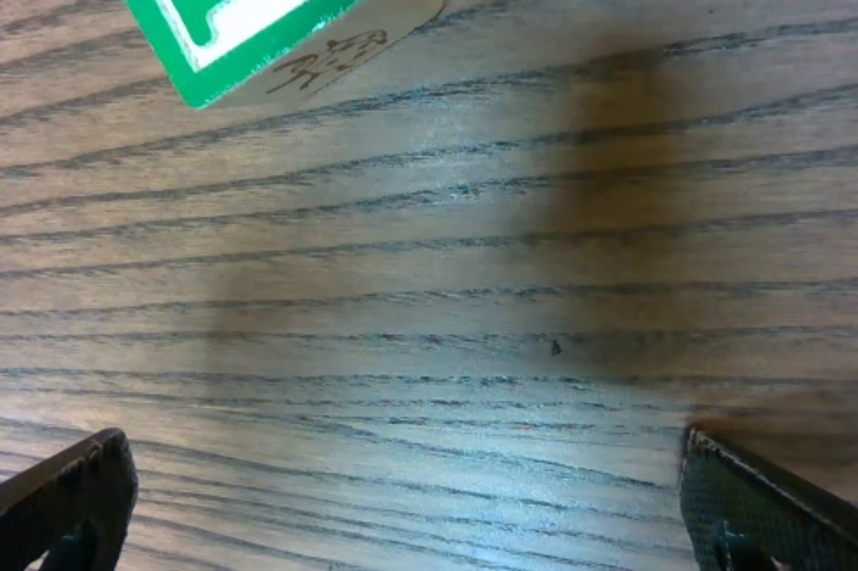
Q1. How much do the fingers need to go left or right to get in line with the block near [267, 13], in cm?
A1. 1.5 left

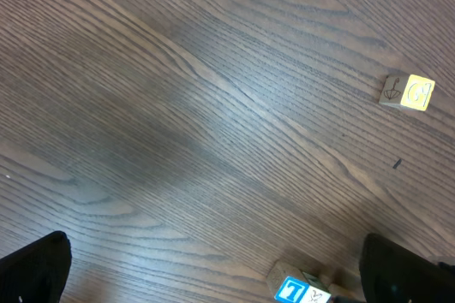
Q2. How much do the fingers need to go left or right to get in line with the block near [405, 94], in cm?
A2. 18.8 right

